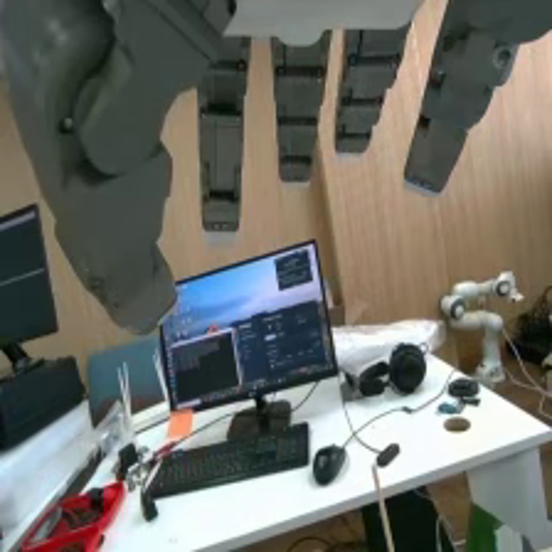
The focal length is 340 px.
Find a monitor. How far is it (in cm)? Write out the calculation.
Position in the image: (255, 328)
Endpoints: (163, 351), (329, 325)
Size in pixels = sqrt((329 - 163)^2 + (351 - 325)^2) = 168 px
True size ≈ 53.5 cm
Distance = focal length * true size / size in pixels = 340 * 53.5 / 168 = 108.3 cm
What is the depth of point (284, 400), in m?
1.148
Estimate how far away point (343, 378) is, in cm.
120.9
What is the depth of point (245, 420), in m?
1.095
